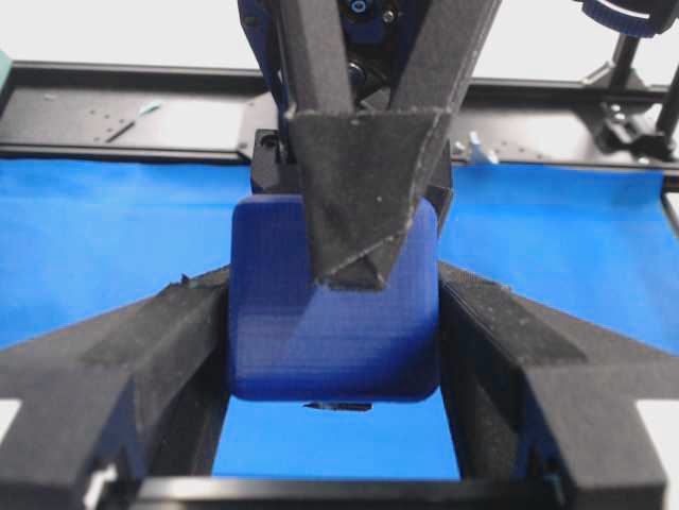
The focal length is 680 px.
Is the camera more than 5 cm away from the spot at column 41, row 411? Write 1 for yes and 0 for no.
1
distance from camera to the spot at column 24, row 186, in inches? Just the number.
25.2
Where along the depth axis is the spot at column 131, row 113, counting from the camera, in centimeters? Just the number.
75.4
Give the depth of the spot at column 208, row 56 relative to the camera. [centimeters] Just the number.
85.8
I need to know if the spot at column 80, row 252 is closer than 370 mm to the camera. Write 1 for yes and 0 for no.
0
